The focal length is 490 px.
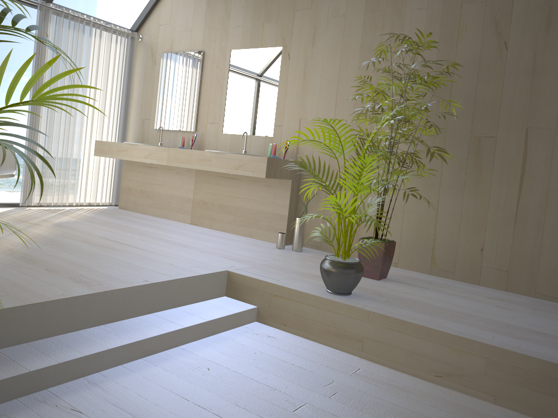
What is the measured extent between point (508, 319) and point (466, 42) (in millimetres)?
2061

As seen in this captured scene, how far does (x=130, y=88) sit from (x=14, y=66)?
399 inches

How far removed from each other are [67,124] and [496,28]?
4.24 metres

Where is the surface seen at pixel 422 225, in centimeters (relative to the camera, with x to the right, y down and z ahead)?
(112, 13, 388)

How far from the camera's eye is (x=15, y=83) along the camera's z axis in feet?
3.99

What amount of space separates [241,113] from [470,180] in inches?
91.7

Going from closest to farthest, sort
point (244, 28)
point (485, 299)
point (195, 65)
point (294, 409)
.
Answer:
point (294, 409), point (485, 299), point (244, 28), point (195, 65)

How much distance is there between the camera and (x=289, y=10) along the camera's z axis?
4573 mm

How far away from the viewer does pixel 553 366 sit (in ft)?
7.15

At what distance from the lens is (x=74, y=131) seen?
17.4ft

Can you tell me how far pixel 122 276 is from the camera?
2811mm

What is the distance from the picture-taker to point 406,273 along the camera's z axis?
150 inches

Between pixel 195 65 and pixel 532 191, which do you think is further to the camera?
pixel 195 65

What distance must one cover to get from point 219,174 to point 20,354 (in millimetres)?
3026

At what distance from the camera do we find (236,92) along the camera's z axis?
4.97 metres

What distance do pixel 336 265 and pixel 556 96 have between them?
6.41 feet

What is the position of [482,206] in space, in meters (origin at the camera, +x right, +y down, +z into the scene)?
(1.49, -0.02, 3.62)

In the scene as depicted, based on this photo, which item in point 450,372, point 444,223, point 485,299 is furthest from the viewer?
point 444,223

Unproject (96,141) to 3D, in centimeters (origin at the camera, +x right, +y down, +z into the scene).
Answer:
(-203, -76, 544)

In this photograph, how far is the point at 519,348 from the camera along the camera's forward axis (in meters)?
2.32

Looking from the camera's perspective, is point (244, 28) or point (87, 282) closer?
point (87, 282)

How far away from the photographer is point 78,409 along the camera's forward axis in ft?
6.19

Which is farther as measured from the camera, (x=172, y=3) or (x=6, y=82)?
(x=6, y=82)
